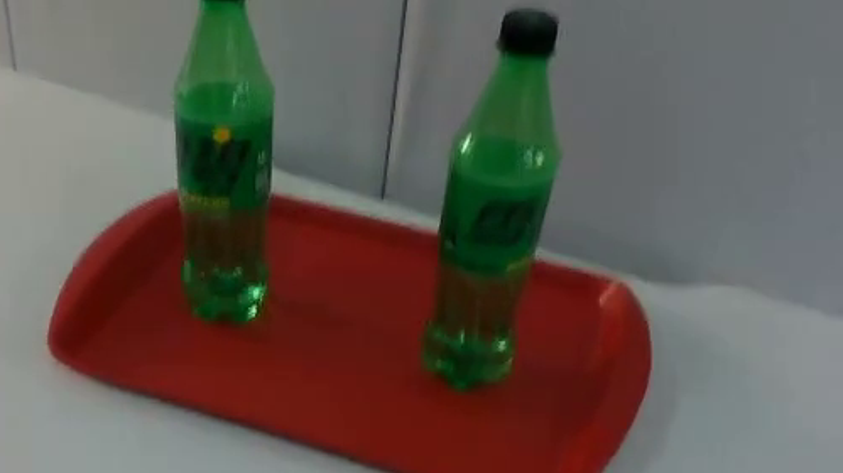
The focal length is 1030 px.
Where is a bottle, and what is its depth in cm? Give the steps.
Pixel: (225, 86)
Endpoints: (176, 139), (271, 139)
Size in the image = 271 - 176 = 95 px
Physical size ≈ 5.8 cm
Distance = focal length · physical size / size in the image = 1030 · 5.8 / 95 = 62.9 cm
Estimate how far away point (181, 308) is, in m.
0.722
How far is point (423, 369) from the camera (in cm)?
68.4
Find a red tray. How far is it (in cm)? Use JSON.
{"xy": [326, 374], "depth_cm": 67.4}
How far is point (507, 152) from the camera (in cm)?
56.7
